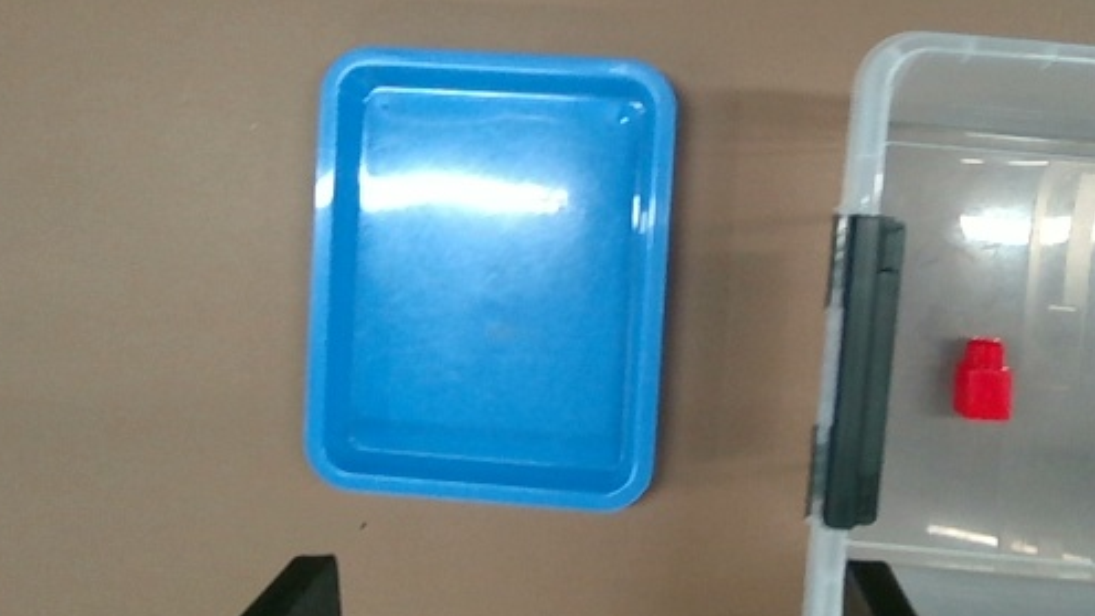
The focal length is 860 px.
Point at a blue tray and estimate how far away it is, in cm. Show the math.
Pixel: (495, 279)
Opposite edges: (476, 499), (502, 56)
Apparent size = √((502 − 476)² + (499 − 56)²) = 444 px
Real size ≈ 33.0 cm
Distance from the camera = focal length × real size / apparent size = 860 × 33.0 / 444 = 63.9 cm
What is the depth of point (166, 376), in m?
0.677
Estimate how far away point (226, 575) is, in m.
0.682
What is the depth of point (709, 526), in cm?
66.1
